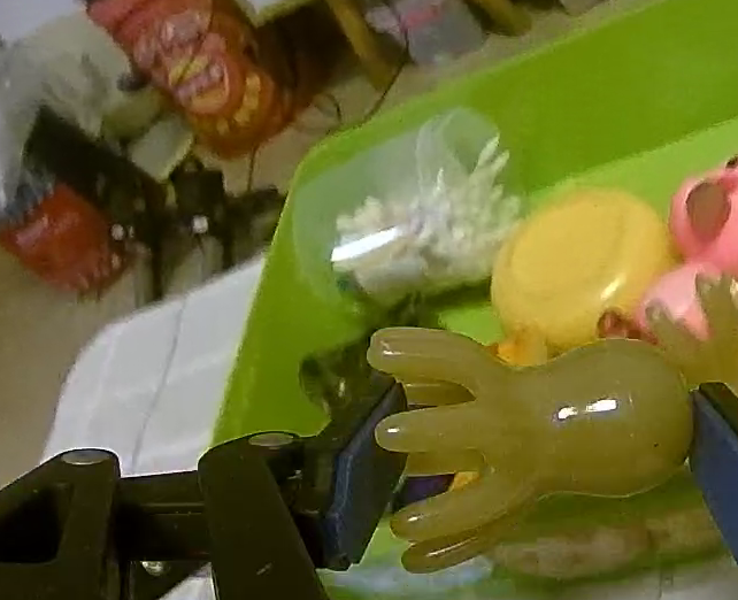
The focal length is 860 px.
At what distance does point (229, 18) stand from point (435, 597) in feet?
3.601

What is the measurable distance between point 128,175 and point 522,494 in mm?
1266

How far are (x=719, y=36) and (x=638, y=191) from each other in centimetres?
7.3

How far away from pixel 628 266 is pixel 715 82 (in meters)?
0.101

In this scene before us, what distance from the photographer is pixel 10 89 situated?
1224 mm

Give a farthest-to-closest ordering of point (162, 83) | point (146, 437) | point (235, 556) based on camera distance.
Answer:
point (162, 83) > point (146, 437) > point (235, 556)

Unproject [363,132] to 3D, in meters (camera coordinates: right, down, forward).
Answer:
(-0.003, -0.073, 0.374)

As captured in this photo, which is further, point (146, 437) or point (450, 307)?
point (146, 437)

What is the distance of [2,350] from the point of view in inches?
63.33

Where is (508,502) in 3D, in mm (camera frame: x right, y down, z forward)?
(20, 31, 126)

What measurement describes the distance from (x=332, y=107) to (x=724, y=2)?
1.019 m

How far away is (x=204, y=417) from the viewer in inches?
17.14

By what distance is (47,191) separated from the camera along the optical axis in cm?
123.7

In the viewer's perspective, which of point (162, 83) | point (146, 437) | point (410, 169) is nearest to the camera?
point (410, 169)

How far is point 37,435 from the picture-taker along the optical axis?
1333 millimetres

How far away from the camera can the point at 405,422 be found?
122mm

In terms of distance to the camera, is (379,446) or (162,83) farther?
(162,83)

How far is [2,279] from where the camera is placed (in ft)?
5.916

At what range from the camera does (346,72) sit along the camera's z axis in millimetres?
1293

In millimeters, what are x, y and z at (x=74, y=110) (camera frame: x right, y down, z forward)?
(-529, -313, 1426)

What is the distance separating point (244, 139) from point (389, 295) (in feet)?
3.337

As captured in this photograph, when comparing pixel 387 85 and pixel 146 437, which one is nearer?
pixel 146 437

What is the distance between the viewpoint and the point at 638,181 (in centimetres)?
34.2
